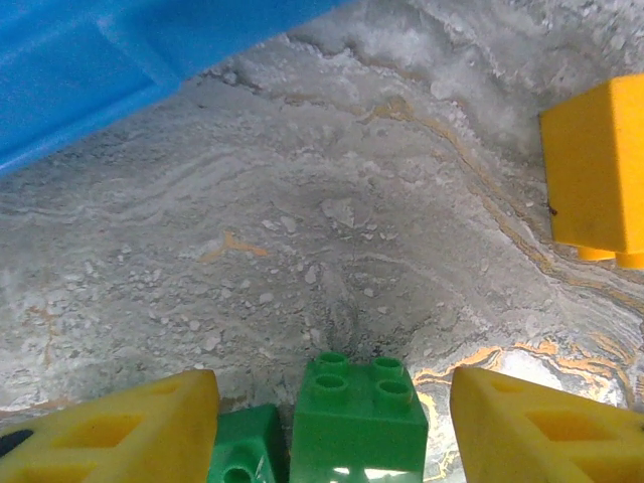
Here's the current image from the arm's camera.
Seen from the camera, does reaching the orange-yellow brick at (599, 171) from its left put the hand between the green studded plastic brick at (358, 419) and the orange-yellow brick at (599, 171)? yes
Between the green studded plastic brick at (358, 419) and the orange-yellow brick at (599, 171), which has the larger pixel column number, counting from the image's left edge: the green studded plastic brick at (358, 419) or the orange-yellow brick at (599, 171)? the orange-yellow brick
